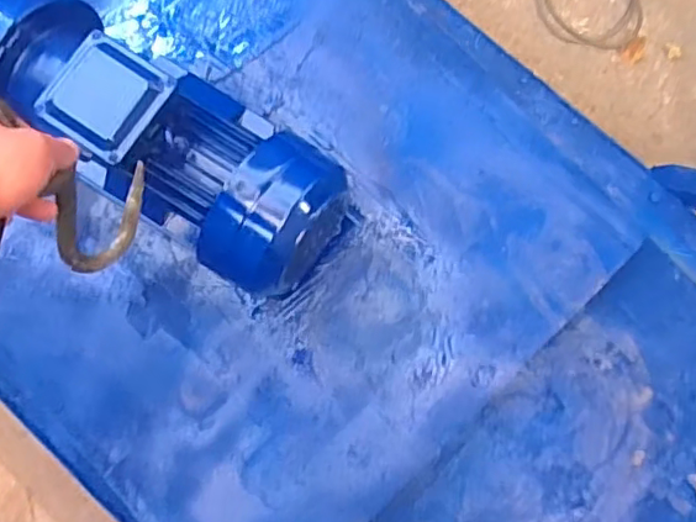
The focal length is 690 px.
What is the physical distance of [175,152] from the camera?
761 mm

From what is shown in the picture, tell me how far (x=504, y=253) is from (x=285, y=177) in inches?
12.30

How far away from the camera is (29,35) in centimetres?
82.1

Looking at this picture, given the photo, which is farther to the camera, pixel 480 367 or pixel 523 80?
pixel 523 80

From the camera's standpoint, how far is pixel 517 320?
0.861 meters

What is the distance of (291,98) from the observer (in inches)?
37.69

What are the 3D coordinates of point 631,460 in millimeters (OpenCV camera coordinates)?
(355, 250, 849)

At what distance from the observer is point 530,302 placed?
86.1 cm

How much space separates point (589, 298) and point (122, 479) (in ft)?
2.039

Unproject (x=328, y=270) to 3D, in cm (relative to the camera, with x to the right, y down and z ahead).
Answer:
(-2.3, 1.2, 91.3)

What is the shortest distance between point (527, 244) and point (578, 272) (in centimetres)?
7.3

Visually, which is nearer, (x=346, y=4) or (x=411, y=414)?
(x=411, y=414)

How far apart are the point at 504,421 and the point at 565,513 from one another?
0.131 metres

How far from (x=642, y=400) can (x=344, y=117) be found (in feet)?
1.778

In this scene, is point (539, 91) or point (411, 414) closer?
point (411, 414)

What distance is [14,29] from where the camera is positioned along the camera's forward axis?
31.74 inches

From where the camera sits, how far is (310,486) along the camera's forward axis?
86.0cm

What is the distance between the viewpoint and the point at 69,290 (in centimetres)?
93.8

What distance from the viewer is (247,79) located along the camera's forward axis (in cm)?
96.2

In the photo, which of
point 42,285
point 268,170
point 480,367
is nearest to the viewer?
point 268,170

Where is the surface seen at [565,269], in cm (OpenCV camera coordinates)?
(28.2, 1.1, 86.9)

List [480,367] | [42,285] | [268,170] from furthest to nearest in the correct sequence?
1. [42,285]
2. [480,367]
3. [268,170]

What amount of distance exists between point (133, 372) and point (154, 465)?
0.389 ft
